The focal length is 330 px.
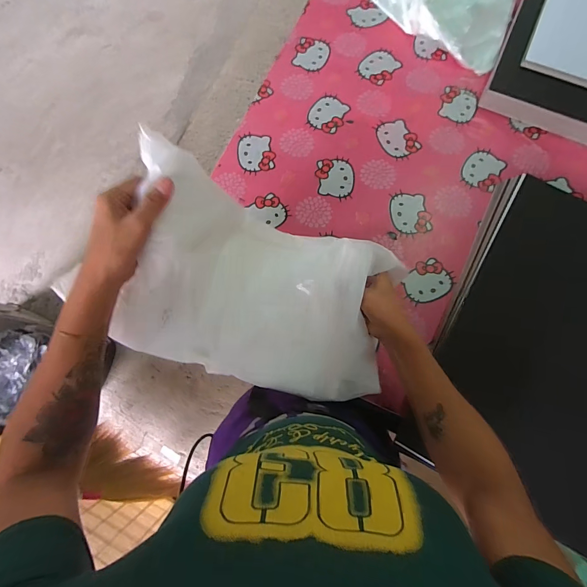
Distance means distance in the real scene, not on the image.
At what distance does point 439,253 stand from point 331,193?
0.743 ft

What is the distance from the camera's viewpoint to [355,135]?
65.5 cm

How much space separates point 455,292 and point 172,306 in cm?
45.8

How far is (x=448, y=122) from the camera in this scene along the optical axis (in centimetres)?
65.9

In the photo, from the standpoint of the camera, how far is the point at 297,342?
528 mm

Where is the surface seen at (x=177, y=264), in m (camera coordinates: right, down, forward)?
(-0.147, -0.036, 0.419)

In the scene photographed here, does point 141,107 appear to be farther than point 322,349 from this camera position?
Yes

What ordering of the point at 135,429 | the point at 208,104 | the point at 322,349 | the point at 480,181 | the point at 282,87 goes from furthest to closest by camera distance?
1. the point at 208,104
2. the point at 135,429
3. the point at 282,87
4. the point at 480,181
5. the point at 322,349

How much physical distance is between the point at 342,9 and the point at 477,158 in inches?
17.96

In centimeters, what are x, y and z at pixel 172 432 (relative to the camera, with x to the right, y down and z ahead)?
(-51.7, 59.5, 142.1)

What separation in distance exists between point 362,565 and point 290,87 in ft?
2.531

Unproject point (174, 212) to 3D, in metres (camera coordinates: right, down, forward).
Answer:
(-0.136, -0.092, 0.378)

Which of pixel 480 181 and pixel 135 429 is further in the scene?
pixel 135 429

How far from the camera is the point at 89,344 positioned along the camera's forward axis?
0.353 m

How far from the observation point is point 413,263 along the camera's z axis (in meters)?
0.593

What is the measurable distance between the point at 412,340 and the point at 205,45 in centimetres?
223.1

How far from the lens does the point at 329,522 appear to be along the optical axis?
0.232 metres

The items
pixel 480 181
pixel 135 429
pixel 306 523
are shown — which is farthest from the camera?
pixel 135 429

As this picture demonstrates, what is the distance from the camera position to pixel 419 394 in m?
0.426

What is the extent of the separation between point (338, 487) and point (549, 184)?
67.0cm

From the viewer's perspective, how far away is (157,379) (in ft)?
4.802

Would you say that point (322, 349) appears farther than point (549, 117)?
No

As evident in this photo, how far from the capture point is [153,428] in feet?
4.709
